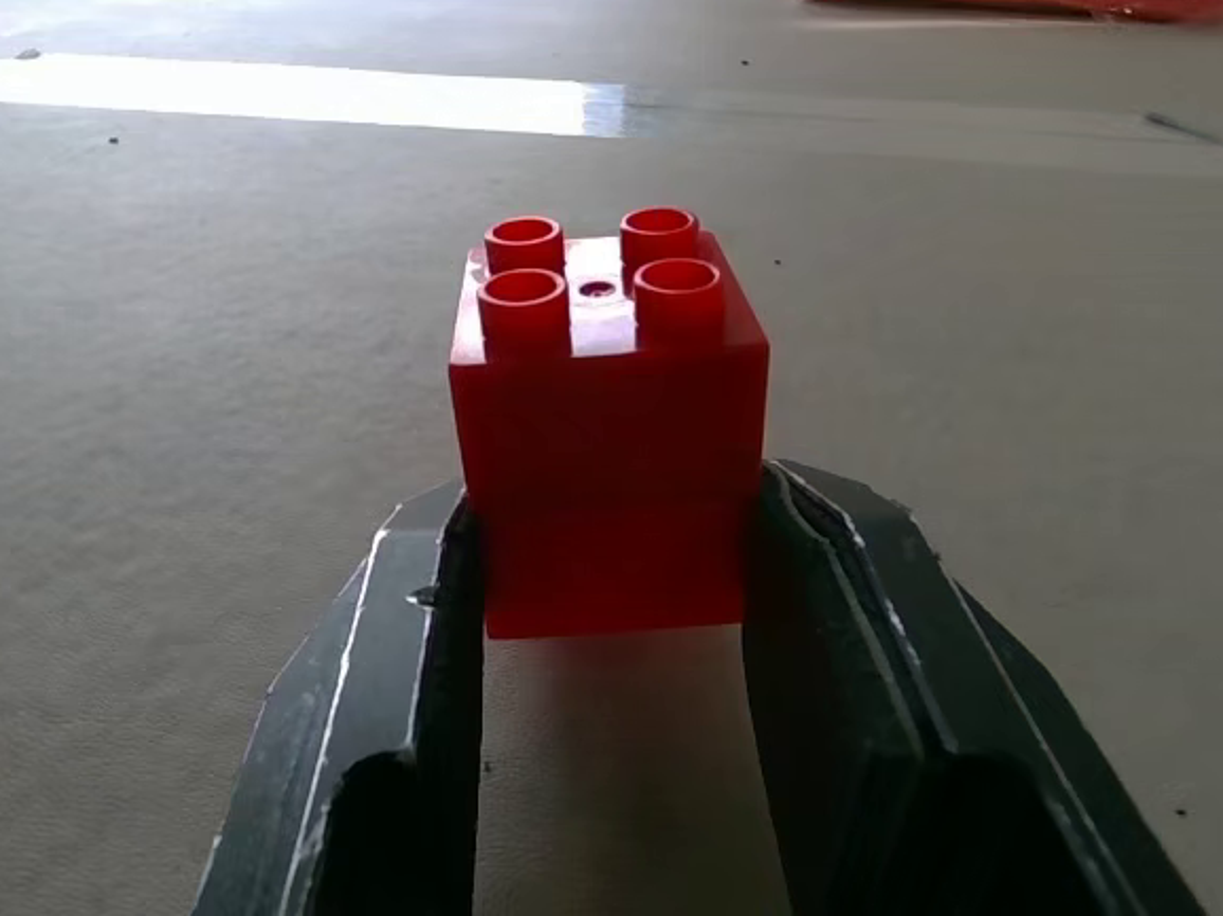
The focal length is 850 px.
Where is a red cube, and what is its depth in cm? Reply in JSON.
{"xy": [610, 356], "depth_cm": 7.9}
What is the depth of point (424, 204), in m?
0.209
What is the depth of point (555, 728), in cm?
9.6
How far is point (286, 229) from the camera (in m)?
0.200
